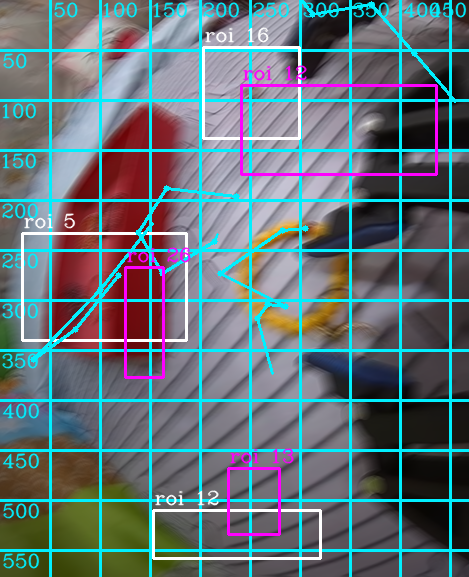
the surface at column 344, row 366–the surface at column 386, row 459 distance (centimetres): 4
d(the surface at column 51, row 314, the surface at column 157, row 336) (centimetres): 24
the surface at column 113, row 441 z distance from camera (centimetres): 23
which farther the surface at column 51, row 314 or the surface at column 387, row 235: surface at column 51, row 314
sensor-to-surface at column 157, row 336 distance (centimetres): 19
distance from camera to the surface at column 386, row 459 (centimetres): 6
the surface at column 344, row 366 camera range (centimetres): 9
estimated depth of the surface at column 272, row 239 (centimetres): 15
